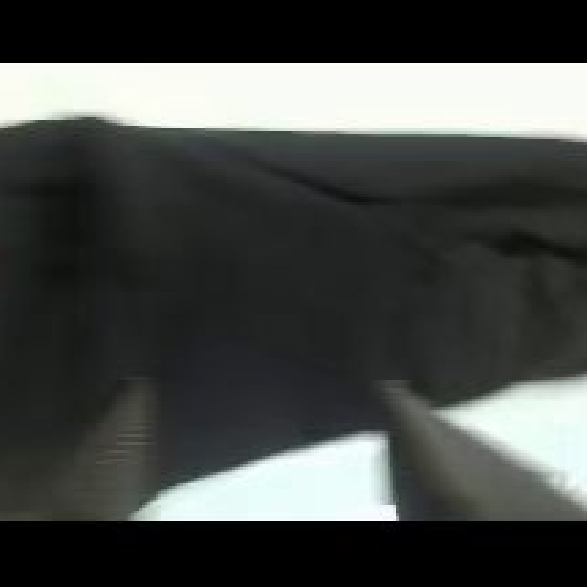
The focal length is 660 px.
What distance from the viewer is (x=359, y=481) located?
0.37m

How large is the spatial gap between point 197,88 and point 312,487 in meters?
0.21

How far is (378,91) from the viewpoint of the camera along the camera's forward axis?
13.43 inches

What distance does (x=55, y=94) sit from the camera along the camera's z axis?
256 mm

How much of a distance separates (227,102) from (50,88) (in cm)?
7.8

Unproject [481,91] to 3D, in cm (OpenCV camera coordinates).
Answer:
(10.8, -11.6, 38.1)

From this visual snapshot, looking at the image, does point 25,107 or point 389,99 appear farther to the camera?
point 389,99

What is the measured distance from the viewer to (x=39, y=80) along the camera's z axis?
251 mm

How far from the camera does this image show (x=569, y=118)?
42.7cm

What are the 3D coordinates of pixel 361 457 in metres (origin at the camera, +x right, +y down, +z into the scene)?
(0.039, 0.093, 0.371)

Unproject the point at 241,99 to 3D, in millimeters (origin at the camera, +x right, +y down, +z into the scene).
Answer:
(-24, -89, 300)

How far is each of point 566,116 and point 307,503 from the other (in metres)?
0.29

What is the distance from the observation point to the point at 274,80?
307mm

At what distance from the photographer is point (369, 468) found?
376 millimetres

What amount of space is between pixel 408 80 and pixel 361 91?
32 millimetres

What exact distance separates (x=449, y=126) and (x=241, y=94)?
133mm

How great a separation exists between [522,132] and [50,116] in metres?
0.28

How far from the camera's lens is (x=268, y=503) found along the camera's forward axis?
0.34 metres

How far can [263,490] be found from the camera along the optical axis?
33.8 cm
